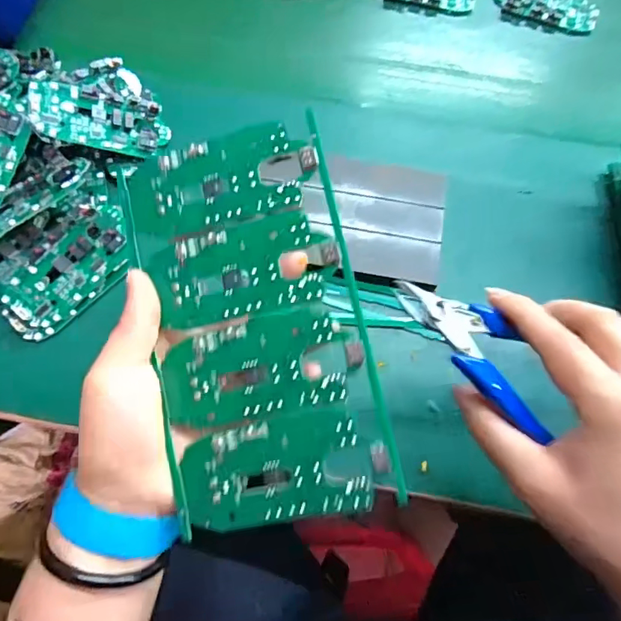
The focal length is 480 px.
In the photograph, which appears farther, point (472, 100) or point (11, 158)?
point (472, 100)

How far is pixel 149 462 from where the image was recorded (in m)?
0.226

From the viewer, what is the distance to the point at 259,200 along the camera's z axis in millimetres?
236

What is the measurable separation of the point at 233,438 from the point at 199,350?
4.5 cm

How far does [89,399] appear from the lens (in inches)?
8.48

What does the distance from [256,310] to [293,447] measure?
6.7 centimetres

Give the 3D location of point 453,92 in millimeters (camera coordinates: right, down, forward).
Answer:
(126, -191, 416)

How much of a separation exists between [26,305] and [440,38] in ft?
1.360

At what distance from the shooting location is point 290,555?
19.18 inches

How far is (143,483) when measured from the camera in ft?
0.742

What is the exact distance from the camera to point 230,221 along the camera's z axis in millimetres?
238

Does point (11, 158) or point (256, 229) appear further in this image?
point (11, 158)

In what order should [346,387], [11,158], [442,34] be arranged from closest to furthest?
1. [346,387]
2. [11,158]
3. [442,34]

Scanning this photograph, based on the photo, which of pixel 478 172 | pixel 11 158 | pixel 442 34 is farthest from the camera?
pixel 442 34

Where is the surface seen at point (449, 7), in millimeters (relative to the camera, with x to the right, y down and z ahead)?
(134, -292, 456)

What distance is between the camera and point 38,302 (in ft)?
1.080

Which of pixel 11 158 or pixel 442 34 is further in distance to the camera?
pixel 442 34

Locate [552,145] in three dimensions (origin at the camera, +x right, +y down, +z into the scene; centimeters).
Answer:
(19.6, -13.4, 38.6)

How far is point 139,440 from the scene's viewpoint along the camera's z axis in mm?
222

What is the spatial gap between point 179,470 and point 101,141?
0.825 feet

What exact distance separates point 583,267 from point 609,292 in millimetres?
25

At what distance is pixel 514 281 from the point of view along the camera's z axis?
353mm

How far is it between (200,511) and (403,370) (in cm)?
16.4
